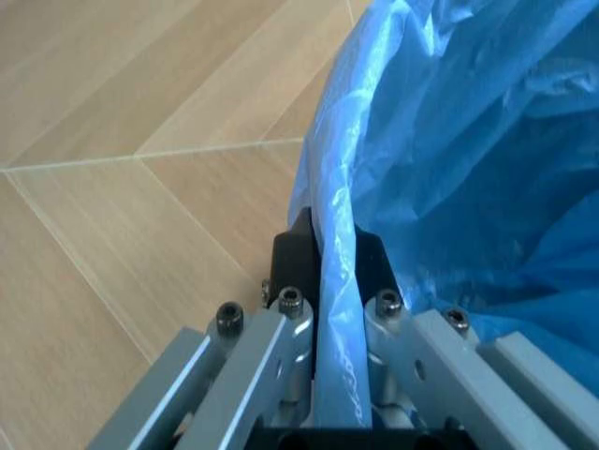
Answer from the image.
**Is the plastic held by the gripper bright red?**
No, it's blue.

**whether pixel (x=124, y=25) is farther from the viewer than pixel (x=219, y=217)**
Yep.

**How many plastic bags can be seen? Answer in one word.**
One

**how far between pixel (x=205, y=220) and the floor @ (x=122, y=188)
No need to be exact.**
Somewhere around 14 cm.

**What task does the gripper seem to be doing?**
It seems to be gripping the edge of a blue plastic bag to hold or move it.

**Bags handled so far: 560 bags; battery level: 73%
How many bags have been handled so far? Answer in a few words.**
560 bags

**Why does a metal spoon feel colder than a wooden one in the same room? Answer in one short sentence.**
Metal conducts heat away from your hand faster than wood does.

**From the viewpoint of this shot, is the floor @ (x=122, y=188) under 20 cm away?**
Nope.

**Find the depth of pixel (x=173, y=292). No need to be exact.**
Maybe 41 cm.

